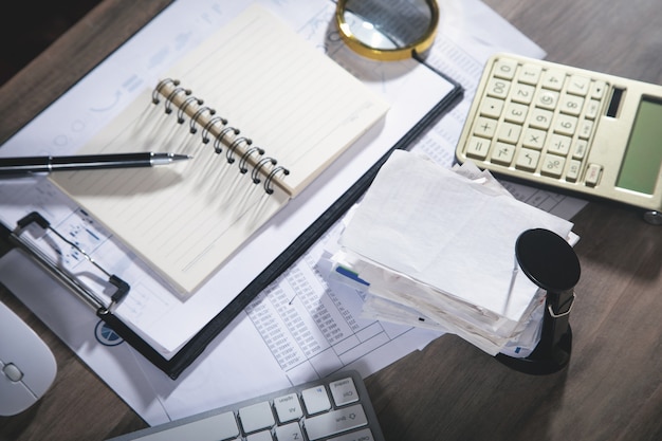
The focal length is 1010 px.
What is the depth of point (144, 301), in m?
0.759
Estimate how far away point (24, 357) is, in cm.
73.4
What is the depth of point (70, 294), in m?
0.768
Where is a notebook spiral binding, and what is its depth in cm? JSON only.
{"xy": [220, 134], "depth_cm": 78.7}
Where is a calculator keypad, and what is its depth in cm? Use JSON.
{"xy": [538, 121], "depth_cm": 77.9}
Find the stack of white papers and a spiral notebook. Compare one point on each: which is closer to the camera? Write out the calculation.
Stack of white papers: pixel (446, 254), depth: about 70.5 cm
Spiral notebook: pixel (230, 142), depth: about 78.8 cm
Compare the depths: 70.5 < 78.8
Answer: stack of white papers
